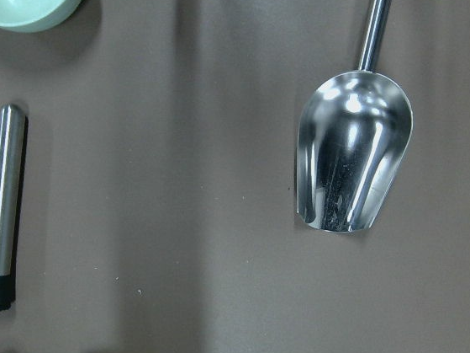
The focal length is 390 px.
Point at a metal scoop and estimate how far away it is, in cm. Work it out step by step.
Location: (356, 118)
Edge pixels: (313, 95), (410, 134)
Size in pixels = sqrt((410 - 313)^2 + (134 - 95)^2) = 105 px
True size: about 8.9 cm
Distance = focal length * true size / size in pixels = 390 * 8.9 / 105 = 33.1 cm
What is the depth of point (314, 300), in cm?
37.9
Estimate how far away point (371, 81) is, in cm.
33.6
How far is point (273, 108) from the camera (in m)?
0.384
